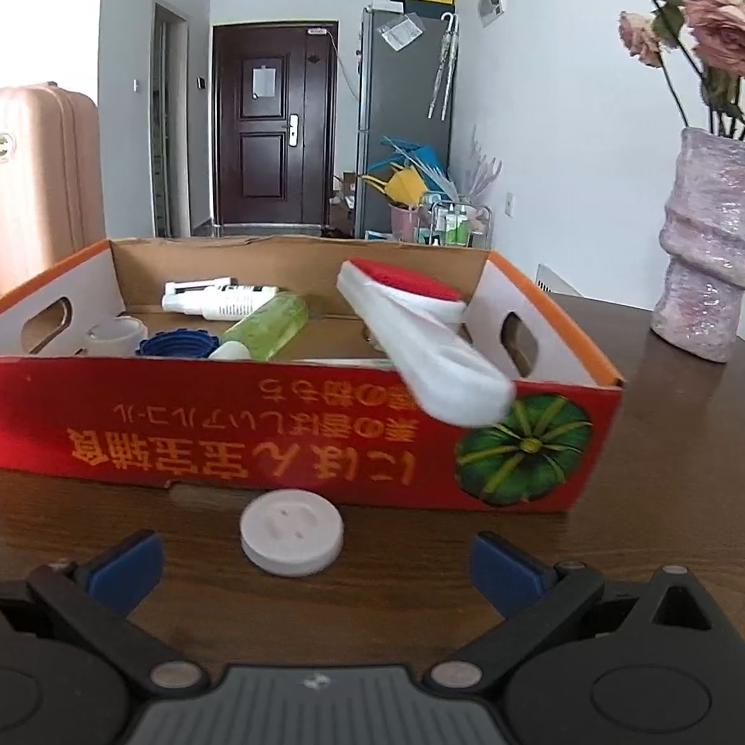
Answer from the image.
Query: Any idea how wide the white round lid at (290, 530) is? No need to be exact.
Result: Approx. 4 centimeters
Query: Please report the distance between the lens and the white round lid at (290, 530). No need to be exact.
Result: Approx. 19 centimeters
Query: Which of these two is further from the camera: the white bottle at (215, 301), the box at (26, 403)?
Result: The white bottle
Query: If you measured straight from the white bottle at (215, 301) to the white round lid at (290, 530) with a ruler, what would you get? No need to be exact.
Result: Approx. 24 centimeters
